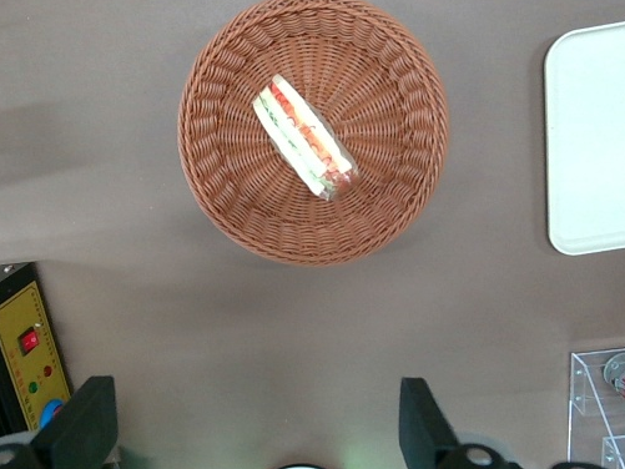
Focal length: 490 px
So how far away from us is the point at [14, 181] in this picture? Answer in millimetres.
594 mm or so.
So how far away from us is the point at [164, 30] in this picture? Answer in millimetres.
542 mm or so.
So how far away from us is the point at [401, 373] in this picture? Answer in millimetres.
674 mm or so.
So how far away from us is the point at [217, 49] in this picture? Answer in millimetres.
499 mm or so.
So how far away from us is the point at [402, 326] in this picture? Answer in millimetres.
652 mm or so.
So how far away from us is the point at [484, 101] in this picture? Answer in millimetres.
566 mm or so.
